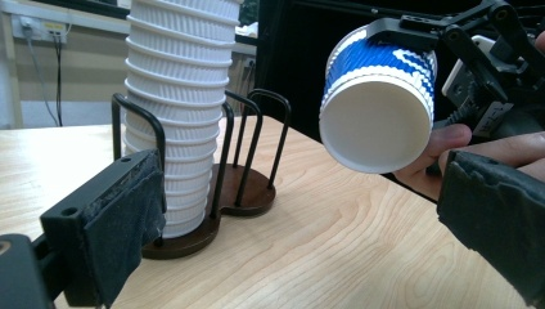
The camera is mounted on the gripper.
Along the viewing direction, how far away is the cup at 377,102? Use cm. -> 13.5
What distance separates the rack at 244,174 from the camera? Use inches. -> 12.0
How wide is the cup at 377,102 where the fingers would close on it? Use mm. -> 55
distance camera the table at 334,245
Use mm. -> 316
